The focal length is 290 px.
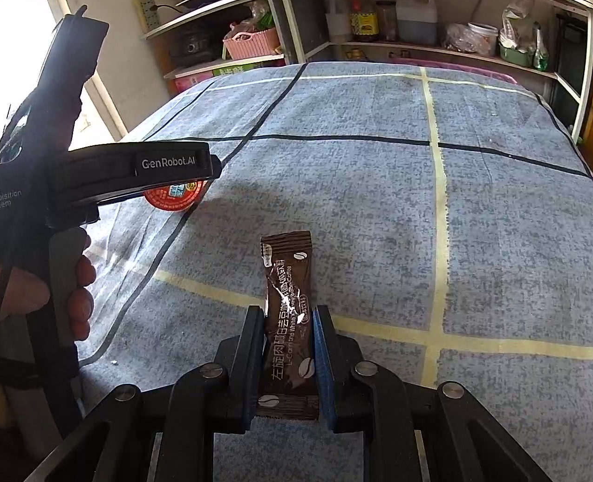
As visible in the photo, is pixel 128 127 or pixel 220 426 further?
pixel 128 127

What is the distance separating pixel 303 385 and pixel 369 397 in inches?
1.35

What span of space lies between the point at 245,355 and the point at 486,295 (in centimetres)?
11.3

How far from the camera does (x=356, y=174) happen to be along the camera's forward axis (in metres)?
0.188

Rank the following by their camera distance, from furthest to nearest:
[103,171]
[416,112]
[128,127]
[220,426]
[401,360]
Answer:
[128,127], [416,112], [401,360], [103,171], [220,426]

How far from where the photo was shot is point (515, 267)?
119 mm

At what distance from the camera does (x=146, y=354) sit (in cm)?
13.0

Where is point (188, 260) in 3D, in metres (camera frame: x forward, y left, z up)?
(0.170, 0.067, -0.012)

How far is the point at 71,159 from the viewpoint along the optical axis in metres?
0.077

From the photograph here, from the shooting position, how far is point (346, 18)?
891 millimetres

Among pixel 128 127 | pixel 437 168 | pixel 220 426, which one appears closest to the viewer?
pixel 220 426

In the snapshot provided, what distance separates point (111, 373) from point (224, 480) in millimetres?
88

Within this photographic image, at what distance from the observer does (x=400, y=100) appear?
257 mm

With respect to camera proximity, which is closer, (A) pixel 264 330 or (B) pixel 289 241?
(A) pixel 264 330

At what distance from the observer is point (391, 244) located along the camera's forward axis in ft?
0.485

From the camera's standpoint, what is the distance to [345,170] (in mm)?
193

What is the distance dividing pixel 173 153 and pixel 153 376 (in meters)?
0.111

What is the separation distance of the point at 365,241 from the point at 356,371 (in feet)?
0.288

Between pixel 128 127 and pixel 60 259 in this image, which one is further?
pixel 128 127

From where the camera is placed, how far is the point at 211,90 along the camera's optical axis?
0.397 metres

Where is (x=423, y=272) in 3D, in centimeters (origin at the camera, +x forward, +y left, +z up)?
(13.3, -6.3, -1.5)

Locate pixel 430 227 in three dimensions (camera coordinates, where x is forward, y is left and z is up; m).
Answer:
(0.148, -0.075, 0.007)

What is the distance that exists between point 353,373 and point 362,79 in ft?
1.087
